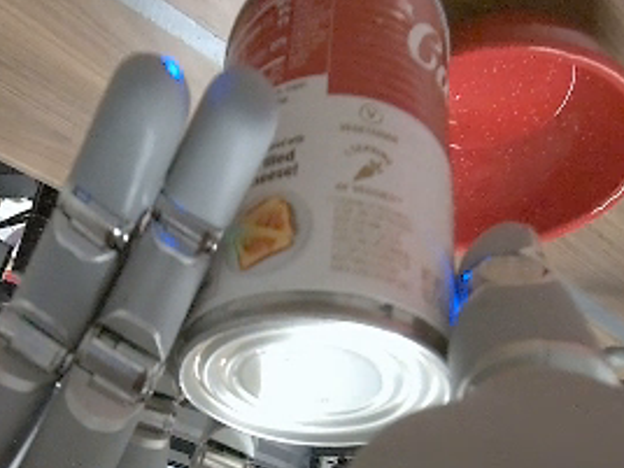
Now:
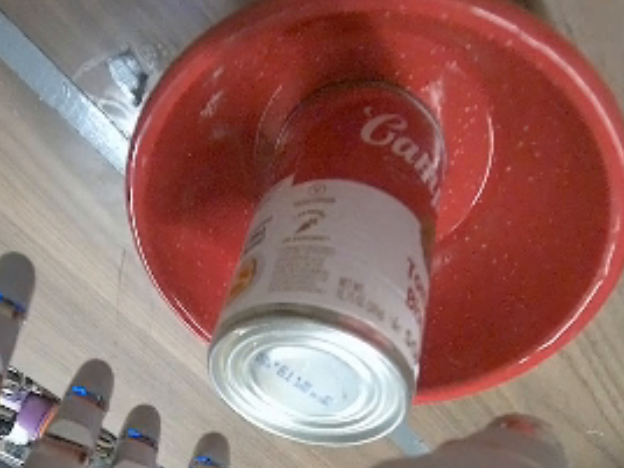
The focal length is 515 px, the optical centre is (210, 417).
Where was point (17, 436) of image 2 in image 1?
hidden
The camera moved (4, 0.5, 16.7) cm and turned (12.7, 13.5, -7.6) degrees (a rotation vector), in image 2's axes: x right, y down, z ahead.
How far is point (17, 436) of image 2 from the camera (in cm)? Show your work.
In image 1: hidden, so can't triangulate
Depth ≈ 83.9 cm
